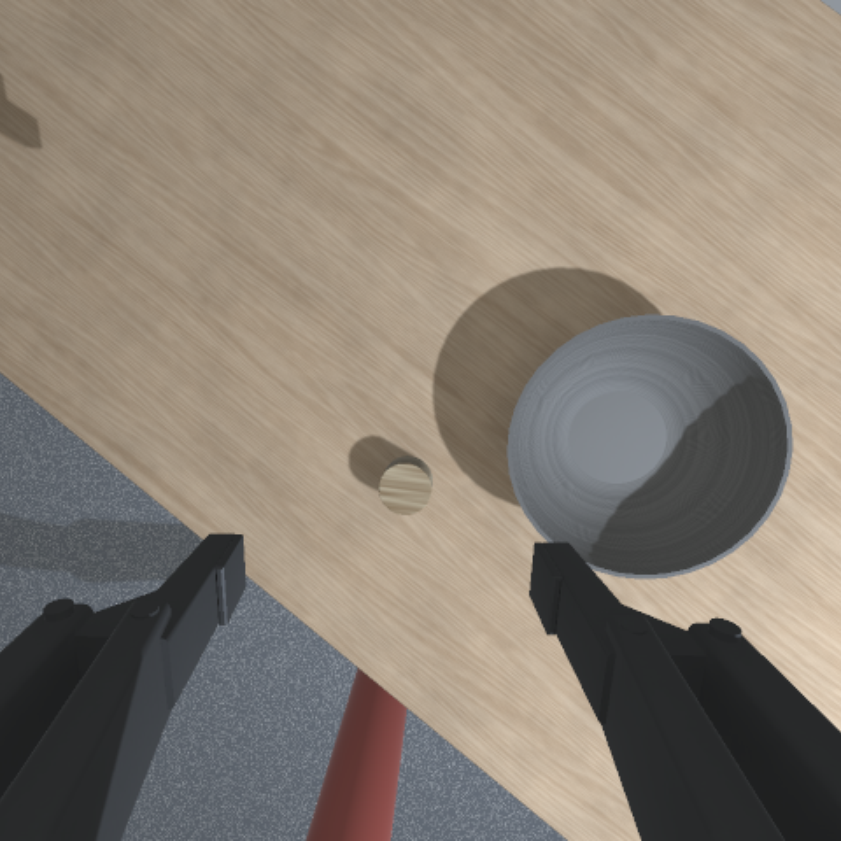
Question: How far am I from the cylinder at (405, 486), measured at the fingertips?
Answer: 267 mm

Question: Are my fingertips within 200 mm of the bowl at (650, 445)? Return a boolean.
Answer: False

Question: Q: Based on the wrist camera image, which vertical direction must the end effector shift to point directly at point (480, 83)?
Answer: Up

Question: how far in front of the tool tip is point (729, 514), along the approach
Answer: 220 mm

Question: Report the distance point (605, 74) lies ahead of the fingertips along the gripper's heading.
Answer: 310 mm

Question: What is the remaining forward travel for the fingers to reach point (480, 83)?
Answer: 319 mm

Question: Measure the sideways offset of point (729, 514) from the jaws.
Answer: 232 mm to the right

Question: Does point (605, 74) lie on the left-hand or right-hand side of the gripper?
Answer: Right

